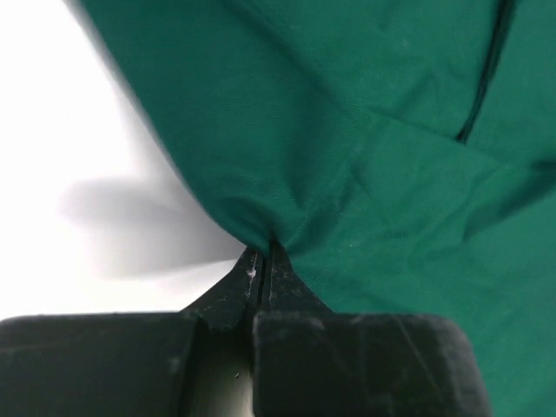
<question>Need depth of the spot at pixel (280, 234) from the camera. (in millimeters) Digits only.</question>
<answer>151</answer>
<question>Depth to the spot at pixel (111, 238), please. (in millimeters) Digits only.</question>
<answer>122</answer>
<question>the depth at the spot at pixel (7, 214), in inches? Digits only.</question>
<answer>4.2</answer>
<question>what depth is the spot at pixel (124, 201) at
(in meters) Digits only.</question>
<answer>0.118</answer>
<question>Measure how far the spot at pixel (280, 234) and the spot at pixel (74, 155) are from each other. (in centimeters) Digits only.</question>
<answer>8.3</answer>
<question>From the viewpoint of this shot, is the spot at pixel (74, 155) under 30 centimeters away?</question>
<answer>yes</answer>
